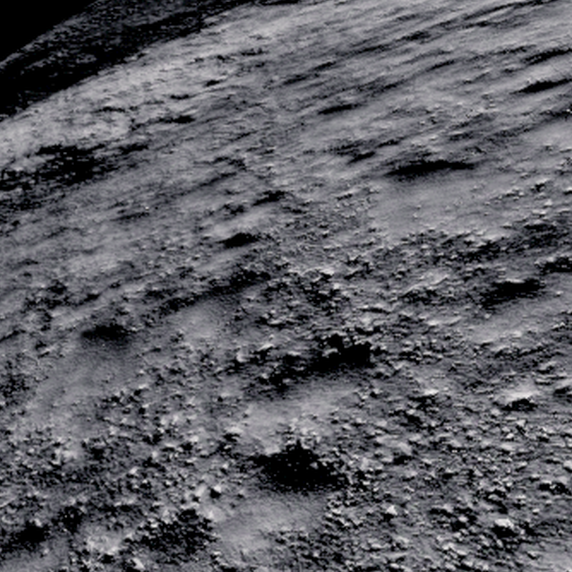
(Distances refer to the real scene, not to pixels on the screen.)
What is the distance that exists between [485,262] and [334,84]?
835 centimetres

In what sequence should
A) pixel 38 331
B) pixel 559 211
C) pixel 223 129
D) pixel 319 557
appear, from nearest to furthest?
pixel 319 557 → pixel 559 211 → pixel 38 331 → pixel 223 129

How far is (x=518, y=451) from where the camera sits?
277cm

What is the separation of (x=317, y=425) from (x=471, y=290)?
5.21 feet

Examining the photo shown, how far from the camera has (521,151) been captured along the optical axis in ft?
18.6

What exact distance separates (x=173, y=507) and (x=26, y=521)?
1.51m

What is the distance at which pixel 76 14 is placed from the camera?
4865 centimetres

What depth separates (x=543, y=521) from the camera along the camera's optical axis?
93.5 inches

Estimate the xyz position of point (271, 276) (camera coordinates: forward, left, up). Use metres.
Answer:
(5.89, 0.12, 0.05)

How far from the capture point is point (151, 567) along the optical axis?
3307 mm

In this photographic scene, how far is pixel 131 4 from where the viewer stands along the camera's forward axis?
4163 centimetres

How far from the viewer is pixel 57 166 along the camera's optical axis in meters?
18.6

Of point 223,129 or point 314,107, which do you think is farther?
point 223,129

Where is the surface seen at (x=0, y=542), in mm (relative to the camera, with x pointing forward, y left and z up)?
(4279, 2250, -2052)

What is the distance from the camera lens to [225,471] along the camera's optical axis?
3.72 meters

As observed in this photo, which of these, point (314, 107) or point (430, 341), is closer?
point (430, 341)

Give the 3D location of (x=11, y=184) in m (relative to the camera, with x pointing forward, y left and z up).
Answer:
(19.54, 8.69, 2.99)

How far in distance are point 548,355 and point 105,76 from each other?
30373 millimetres

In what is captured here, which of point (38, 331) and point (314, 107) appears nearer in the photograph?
point (38, 331)

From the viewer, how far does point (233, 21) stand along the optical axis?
27.3 meters

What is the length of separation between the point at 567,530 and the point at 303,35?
19245 mm

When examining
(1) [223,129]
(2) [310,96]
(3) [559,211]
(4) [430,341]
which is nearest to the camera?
(4) [430,341]

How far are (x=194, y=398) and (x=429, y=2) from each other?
13607mm
